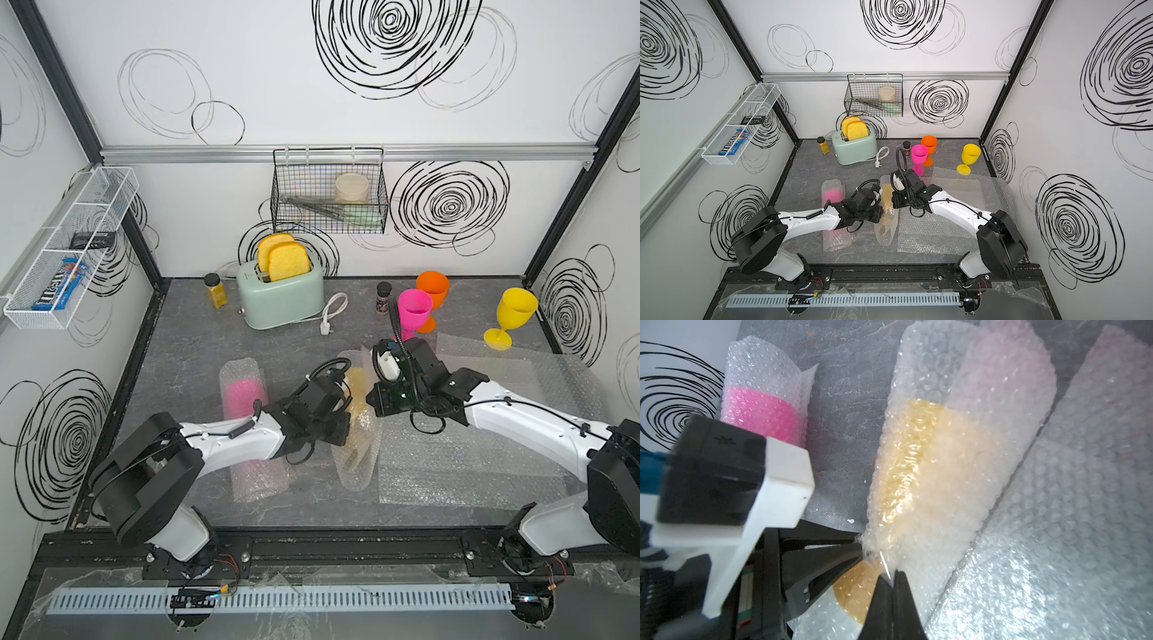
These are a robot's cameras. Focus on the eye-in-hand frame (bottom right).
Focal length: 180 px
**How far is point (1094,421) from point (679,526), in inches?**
10.3 in

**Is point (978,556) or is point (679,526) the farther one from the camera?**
point (978,556)

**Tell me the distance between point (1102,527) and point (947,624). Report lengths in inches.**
5.9 in

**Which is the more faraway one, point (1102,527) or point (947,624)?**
point (947,624)

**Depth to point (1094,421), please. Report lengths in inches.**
5.6 in

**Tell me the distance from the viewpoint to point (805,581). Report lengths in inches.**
4.7 in

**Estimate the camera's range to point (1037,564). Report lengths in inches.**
6.0 in

